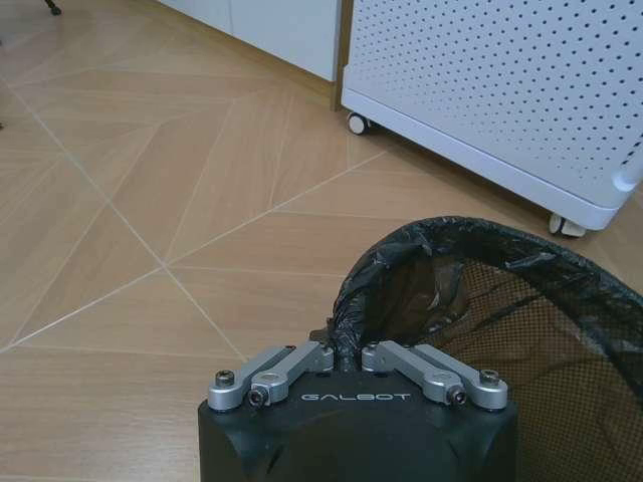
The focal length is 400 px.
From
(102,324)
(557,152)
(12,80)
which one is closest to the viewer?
(102,324)

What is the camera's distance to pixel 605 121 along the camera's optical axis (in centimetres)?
52.2

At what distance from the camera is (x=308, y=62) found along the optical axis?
3.059ft

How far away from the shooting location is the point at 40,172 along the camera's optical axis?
736mm

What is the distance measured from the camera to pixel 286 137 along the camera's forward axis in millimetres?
863

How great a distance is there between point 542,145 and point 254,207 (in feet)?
1.536

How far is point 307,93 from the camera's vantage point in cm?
101.0

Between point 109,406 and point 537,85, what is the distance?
0.688 metres

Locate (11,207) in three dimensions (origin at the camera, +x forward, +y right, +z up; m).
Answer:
(0.664, -0.531, 0.069)

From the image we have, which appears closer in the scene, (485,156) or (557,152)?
(557,152)

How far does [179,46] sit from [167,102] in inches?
15.03

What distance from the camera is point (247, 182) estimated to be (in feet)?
2.429

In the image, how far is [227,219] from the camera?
2.174 feet

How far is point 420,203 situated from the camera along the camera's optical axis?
72.0 centimetres

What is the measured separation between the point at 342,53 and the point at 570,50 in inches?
18.44

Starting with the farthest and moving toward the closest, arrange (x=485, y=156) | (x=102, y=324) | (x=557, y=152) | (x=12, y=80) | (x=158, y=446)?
1. (x=12, y=80)
2. (x=485, y=156)
3. (x=557, y=152)
4. (x=102, y=324)
5. (x=158, y=446)

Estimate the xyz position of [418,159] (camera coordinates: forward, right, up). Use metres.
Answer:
(0.826, 0.196, 0.185)

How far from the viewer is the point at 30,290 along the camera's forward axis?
0.540 meters

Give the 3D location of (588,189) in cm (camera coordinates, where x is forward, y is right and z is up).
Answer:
(58.0, 39.0, 8.6)

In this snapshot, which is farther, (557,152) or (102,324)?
(557,152)

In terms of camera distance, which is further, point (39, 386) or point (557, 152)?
point (557, 152)

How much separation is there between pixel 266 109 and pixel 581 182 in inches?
26.61

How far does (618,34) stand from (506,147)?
199 mm
